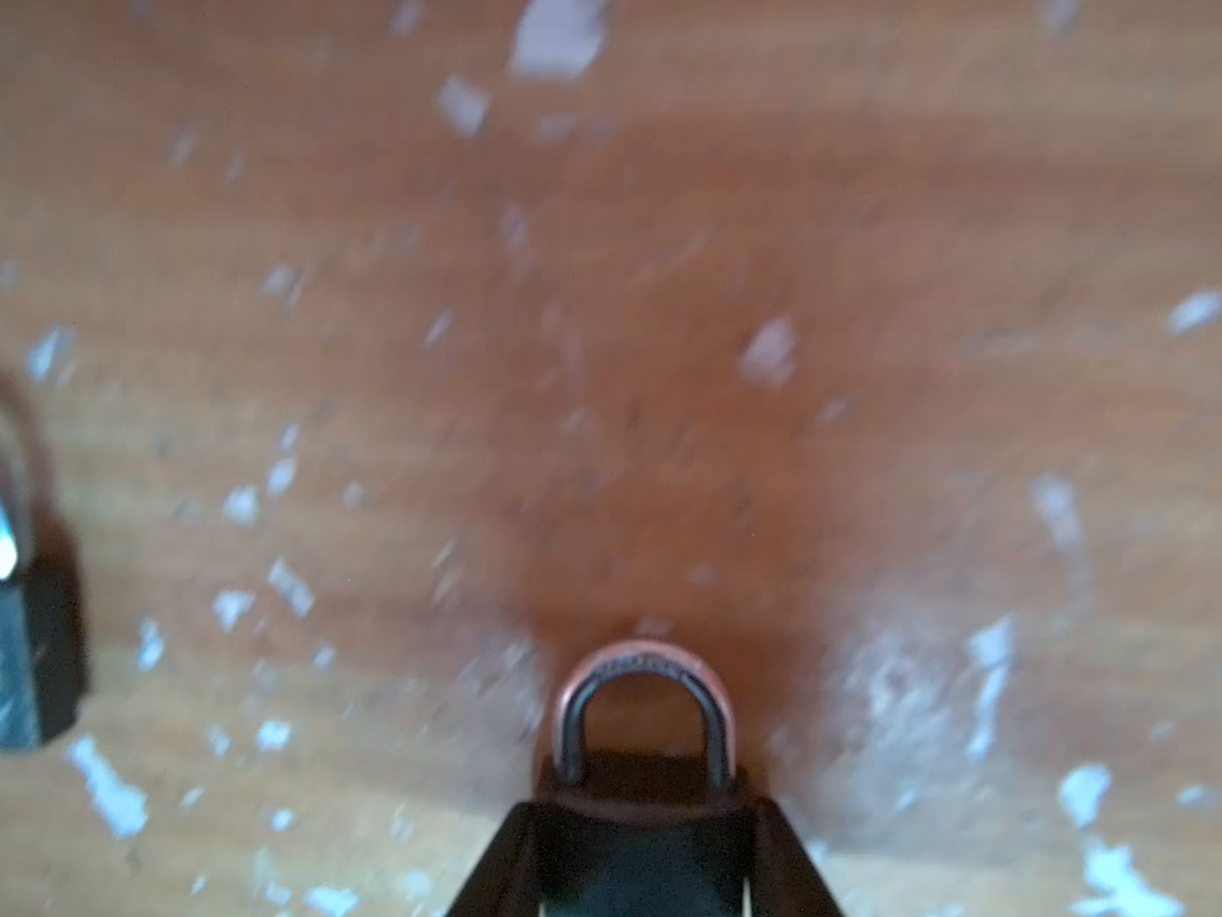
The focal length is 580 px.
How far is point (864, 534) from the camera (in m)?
0.08
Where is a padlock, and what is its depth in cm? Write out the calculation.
Position in the image: (644, 819)
Opposite edges: (538, 800), (750, 807)
Apparent span = √((750 − 538)² + (807 − 800)²) = 212 px
Real span ≈ 3.2 cm
Distance = focal length × real span / apparent span = 580 × 3.2 / 212 = 8.8 cm
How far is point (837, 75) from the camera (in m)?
0.07
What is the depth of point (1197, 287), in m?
0.07
